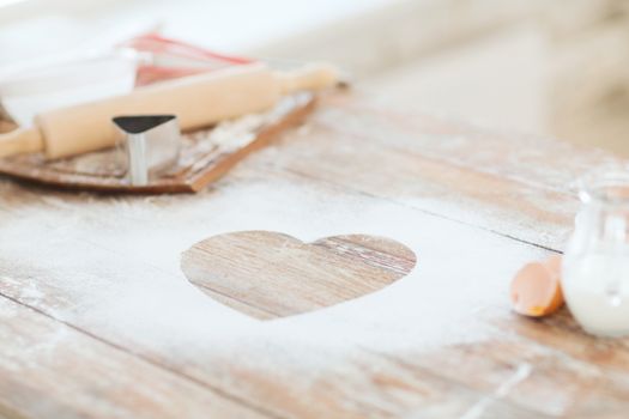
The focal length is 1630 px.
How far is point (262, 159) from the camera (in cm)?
173.0
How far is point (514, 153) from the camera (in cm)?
171.9
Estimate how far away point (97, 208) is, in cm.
162.3
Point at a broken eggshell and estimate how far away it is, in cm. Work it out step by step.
Position in the image: (537, 289)
Edge pixels: (522, 314), (556, 256)
Apparent span = √((556 − 522)² + (314 − 256)²) = 67 px
Physical span ≈ 5.7 cm
Depth = focal length × physical span / apparent span = 1630 × 5.7 / 67 = 138.7 cm
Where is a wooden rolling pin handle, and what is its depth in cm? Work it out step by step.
Position in the image: (308, 78)
Edge pixels: (278, 82), (339, 73)
Apparent span = √((339 − 278)² + (82 − 73)²) = 62 px
Physical span ≈ 7.1 cm
Depth = focal length × physical span / apparent span = 1630 × 7.1 / 62 = 186.7 cm
